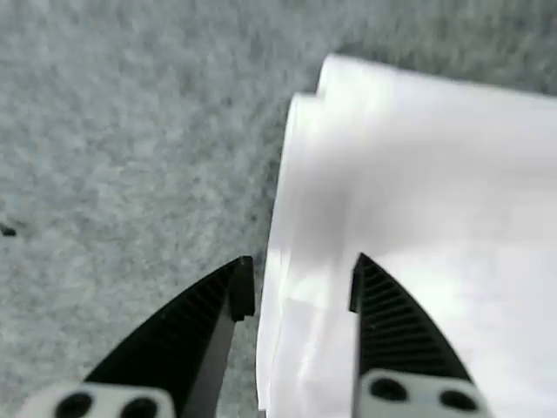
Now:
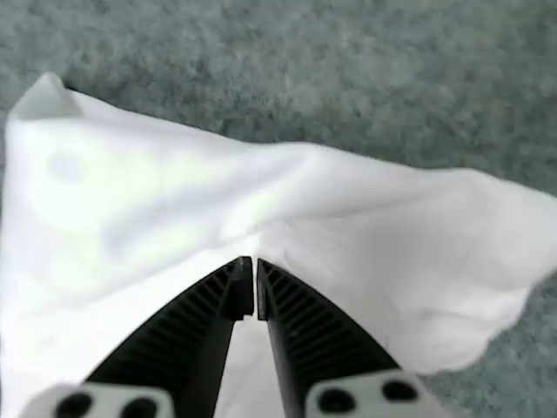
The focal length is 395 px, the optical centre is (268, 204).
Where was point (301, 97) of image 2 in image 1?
out of view
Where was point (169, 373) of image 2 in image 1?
on the gripper
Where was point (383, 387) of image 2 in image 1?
on the gripper
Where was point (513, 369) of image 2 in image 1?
out of view
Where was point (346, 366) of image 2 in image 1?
on the gripper
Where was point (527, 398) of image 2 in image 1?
out of view
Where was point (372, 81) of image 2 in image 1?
out of view
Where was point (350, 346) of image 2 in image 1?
on the gripper
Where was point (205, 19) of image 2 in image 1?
out of view
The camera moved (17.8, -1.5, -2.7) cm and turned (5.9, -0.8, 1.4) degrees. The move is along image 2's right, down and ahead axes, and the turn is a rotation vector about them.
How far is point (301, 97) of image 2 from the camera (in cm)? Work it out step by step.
In image 1: out of view, so can't triangulate
Estimated depth ≈ 13.2 cm
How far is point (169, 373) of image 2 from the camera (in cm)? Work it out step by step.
In image 1: it moves with the camera, so can't triangulate
Estimated depth ≈ 8.2 cm
